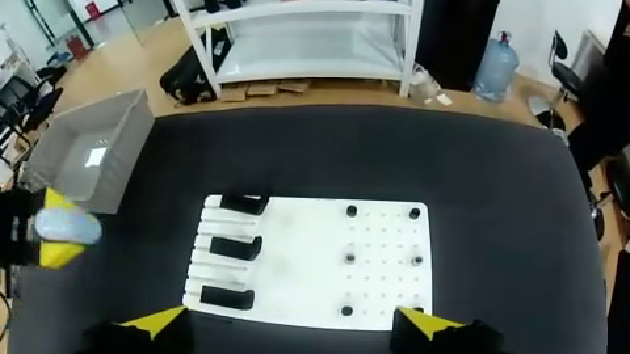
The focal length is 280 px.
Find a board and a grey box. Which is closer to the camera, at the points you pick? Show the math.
Board: at (303, 282), depth ~ 31.1 cm
Grey box: at (93, 147), depth ~ 49.1 cm
Compare the depths: 31.1 < 49.1
Closer: board
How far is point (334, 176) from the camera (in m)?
0.371
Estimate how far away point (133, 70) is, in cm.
201.8
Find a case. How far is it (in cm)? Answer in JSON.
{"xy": [70, 227], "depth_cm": 14.1}
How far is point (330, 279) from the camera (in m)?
0.309
